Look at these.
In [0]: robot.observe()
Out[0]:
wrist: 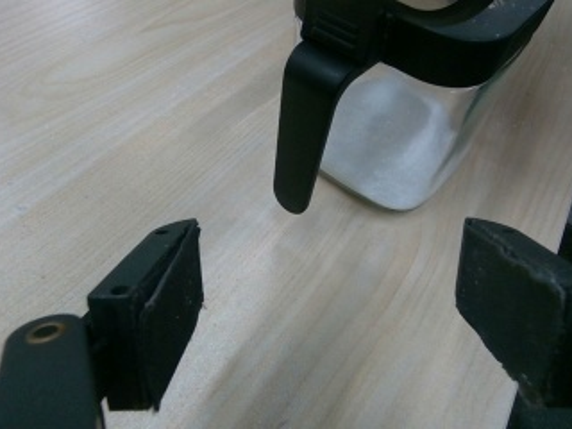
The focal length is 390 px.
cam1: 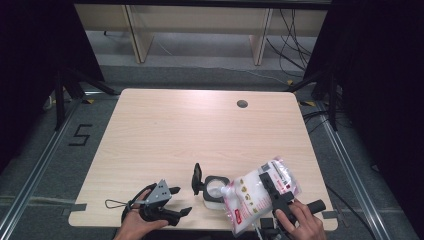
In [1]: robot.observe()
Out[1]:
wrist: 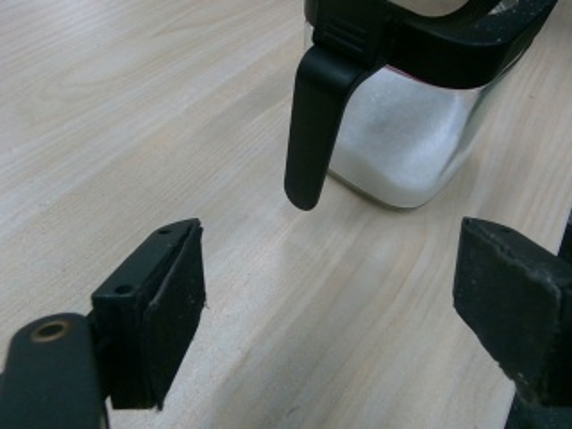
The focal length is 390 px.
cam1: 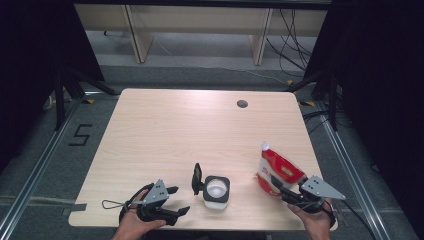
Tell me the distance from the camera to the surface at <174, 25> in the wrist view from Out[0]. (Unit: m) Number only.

0.258

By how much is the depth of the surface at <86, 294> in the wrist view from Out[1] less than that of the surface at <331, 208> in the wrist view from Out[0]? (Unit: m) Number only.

0.026

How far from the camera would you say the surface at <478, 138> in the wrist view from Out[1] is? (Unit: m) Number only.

0.210

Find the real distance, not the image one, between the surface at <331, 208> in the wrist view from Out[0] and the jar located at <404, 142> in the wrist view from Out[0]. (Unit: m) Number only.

0.057

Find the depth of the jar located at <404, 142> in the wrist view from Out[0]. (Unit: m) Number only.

0.194

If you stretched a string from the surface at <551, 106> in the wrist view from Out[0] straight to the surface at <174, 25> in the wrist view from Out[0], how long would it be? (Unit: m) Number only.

0.243

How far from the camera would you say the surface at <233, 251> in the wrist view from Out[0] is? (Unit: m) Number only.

0.157

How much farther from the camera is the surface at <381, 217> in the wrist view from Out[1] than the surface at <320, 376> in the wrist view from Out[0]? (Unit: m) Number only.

0.046

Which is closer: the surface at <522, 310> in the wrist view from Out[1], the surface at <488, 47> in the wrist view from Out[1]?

surface at <522, 310> in the wrist view from Out[1]

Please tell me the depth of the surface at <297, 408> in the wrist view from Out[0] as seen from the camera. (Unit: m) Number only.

0.123

